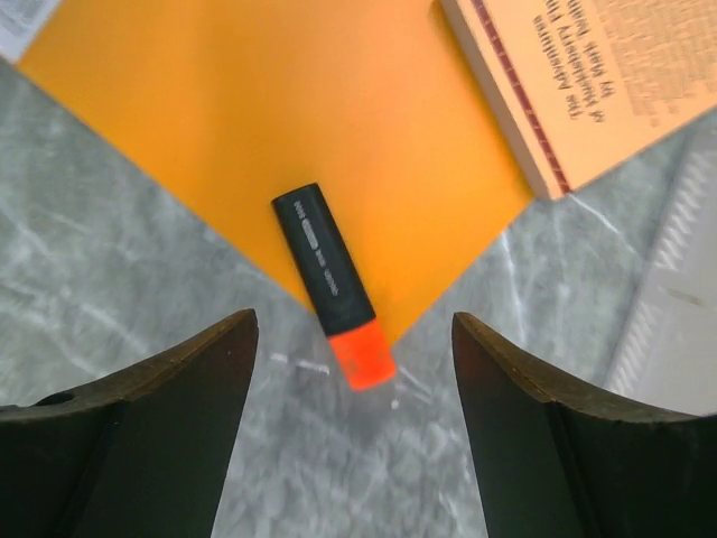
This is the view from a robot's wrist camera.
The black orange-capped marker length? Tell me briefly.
Roughly 10.5 centimetres.
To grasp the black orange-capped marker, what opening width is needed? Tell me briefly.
Something like 2.6 centimetres.
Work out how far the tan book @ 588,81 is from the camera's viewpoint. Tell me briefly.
Roughly 19.3 centimetres.
